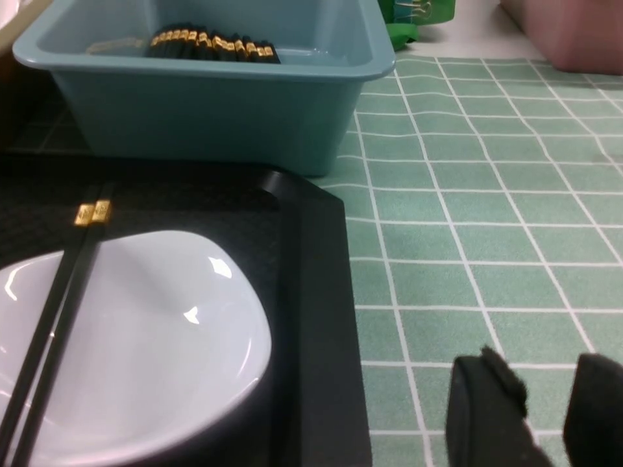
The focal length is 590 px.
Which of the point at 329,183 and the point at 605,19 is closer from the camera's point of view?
the point at 329,183

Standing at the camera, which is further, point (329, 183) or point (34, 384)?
point (329, 183)

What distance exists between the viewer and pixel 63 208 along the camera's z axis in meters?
0.380

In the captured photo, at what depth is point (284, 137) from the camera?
40.1cm

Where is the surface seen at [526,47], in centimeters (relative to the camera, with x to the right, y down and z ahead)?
(25.0, -21.6, 69.0)

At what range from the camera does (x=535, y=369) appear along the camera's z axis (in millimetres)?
300

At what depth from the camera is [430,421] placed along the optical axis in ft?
0.890

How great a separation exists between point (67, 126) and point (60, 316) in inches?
10.14

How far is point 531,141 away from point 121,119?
0.331m

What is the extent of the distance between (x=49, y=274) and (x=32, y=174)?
141mm

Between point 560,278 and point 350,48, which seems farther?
point 350,48

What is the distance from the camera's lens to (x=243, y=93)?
1.205 feet

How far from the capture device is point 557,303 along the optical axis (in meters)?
0.341

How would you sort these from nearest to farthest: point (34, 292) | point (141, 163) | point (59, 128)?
point (34, 292) → point (141, 163) → point (59, 128)

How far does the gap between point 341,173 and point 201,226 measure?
0.122 meters

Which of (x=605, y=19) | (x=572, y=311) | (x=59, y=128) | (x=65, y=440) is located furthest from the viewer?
(x=605, y=19)

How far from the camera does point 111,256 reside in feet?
0.988

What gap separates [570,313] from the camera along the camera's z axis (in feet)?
1.097

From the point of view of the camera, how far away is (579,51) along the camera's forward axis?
60.5 cm

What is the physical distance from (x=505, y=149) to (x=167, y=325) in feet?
1.072

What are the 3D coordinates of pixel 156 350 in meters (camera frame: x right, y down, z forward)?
(-0.073, 0.055, 0.277)

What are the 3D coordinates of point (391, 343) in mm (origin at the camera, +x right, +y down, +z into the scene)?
(42, 58, 308)

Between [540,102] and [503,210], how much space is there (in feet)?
0.668
